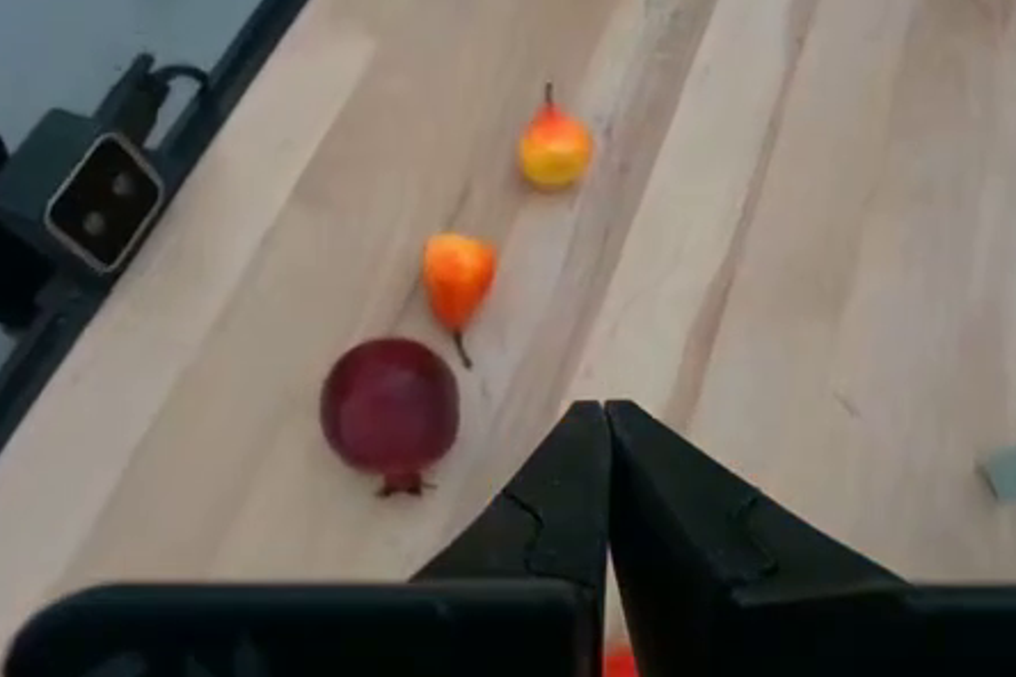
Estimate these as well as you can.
I'm curious how wide the orange-yellow pear-shaped fruit near <557, 142> is. Tell me briefly.
=> Approximately 28 millimeters.
